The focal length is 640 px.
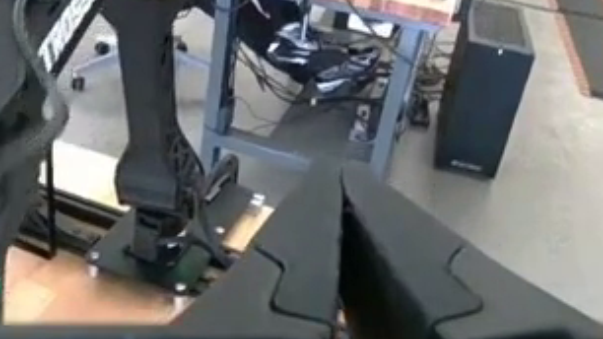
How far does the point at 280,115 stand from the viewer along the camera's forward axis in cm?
238.2

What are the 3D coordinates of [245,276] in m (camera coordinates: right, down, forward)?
(-0.006, 0.011, 0.068)

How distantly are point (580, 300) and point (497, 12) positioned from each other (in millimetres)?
1334

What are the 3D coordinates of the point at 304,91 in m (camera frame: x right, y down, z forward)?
(0.008, -0.306, 2.456)

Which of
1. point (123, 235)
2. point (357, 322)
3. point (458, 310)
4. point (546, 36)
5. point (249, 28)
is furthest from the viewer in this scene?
point (546, 36)

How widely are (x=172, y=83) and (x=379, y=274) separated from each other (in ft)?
1.70

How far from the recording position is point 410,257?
73 mm

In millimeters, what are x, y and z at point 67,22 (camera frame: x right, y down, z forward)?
(-132, -83, 346)

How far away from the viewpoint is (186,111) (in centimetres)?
261.2

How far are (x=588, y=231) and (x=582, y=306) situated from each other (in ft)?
1.49

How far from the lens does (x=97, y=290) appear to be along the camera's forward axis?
70.9 centimetres

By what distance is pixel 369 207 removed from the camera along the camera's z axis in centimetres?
8.7

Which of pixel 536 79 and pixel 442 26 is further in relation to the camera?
pixel 536 79

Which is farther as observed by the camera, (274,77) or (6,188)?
(274,77)

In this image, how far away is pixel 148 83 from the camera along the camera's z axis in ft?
1.84

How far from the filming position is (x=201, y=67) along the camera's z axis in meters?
2.96

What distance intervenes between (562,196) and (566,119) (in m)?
0.81

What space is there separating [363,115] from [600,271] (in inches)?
38.45

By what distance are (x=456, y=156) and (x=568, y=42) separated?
2.25 metres

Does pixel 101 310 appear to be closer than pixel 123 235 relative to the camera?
Yes

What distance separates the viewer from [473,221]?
240.9cm

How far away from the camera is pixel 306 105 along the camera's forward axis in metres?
2.48

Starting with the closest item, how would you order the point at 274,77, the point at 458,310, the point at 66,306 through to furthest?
the point at 458,310 → the point at 66,306 → the point at 274,77
